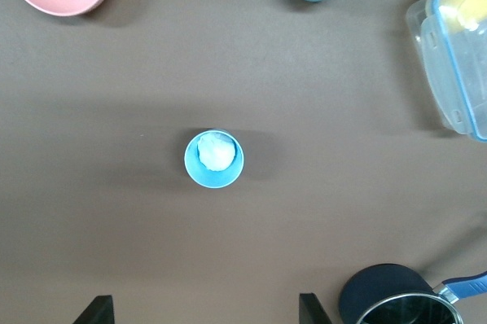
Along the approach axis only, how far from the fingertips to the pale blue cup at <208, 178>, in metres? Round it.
0.31 m

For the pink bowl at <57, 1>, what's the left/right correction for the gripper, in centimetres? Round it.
21 cm left

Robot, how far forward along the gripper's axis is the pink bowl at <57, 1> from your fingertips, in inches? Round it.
11 in

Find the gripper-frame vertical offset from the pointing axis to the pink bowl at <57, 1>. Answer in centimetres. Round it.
27 cm up

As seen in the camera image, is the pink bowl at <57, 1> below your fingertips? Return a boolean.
False

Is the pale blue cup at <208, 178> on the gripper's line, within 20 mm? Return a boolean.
False

